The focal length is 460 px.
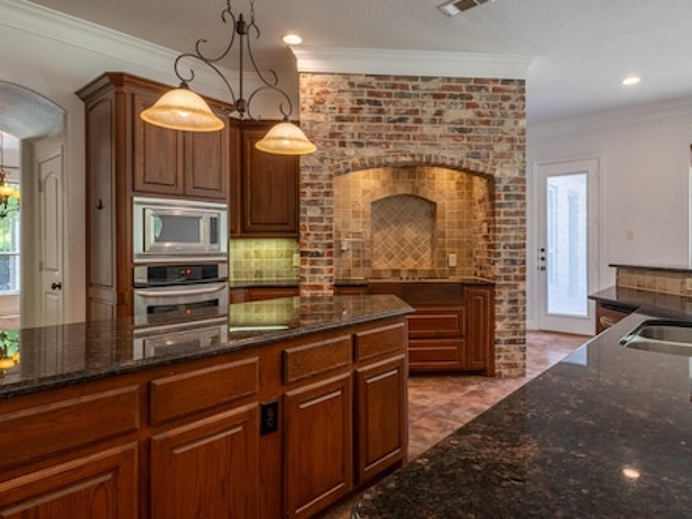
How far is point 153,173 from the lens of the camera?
3.52 metres

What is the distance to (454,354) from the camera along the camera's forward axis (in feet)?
13.9

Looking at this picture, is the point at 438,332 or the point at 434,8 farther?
the point at 438,332

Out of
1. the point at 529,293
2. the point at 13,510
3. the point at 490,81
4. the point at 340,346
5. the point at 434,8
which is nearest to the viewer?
the point at 13,510

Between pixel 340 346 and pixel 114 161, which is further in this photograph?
pixel 114 161

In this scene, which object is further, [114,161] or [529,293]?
[529,293]

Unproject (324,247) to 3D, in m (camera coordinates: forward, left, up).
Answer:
(4.14, 0.17, 0.11)

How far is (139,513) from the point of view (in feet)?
4.77

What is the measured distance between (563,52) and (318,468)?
3.89 metres

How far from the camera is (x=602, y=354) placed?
151 cm

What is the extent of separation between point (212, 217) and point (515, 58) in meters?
3.03

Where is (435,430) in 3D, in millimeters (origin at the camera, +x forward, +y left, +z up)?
(3062, -611, -1148)

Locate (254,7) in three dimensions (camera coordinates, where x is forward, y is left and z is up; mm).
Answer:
(3252, 633, 1786)

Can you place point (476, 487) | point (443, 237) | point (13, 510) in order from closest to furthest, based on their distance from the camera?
point (476, 487) → point (13, 510) → point (443, 237)

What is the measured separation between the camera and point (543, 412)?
3.35 ft

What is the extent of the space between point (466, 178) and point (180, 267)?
3025 millimetres

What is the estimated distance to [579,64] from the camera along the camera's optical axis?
4.14 meters

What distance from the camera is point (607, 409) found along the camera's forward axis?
1.03 metres

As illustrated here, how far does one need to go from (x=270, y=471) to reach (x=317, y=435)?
245mm

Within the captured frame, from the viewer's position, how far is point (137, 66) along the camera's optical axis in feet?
13.3

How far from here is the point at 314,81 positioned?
13.3ft

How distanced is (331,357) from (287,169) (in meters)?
2.86

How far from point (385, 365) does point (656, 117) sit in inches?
202
